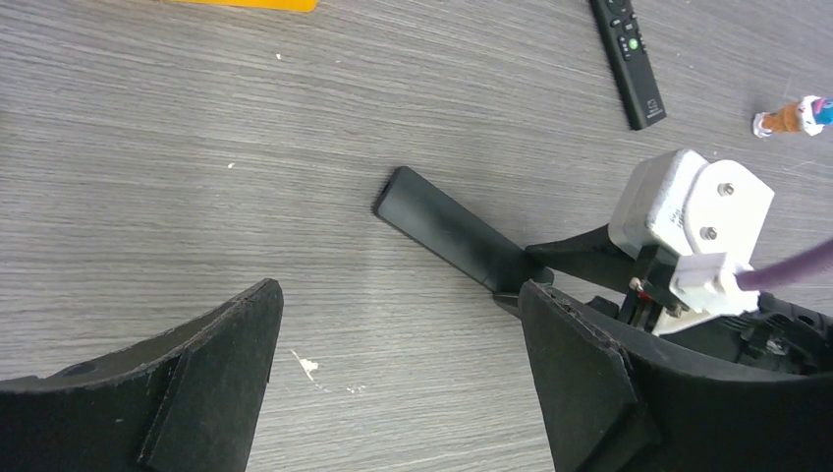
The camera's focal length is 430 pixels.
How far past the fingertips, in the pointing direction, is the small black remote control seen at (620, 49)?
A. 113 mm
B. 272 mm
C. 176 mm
B.
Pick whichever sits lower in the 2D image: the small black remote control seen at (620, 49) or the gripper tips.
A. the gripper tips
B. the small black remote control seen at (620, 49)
A.
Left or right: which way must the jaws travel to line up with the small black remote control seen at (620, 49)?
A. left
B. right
B.
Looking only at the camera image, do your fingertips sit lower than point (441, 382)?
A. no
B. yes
A.
